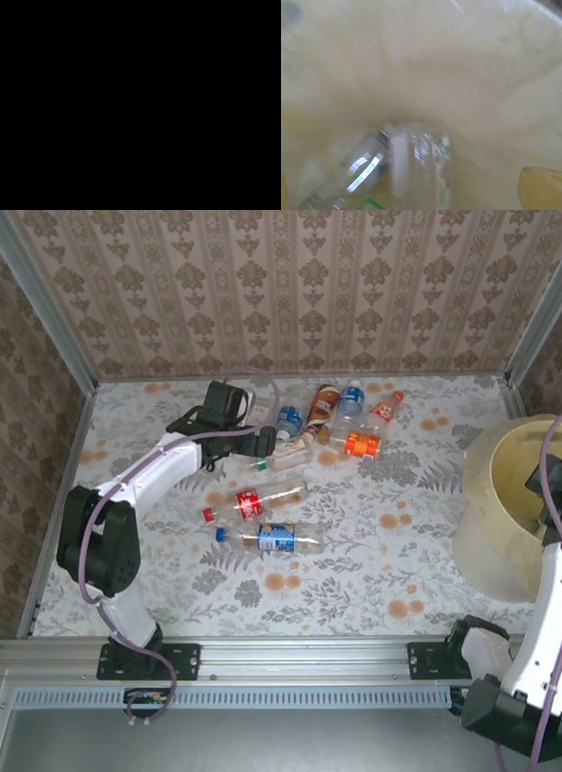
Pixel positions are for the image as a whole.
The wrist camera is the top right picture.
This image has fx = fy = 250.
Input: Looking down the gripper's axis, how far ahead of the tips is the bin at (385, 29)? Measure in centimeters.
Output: about 12.5 cm
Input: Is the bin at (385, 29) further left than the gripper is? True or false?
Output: true
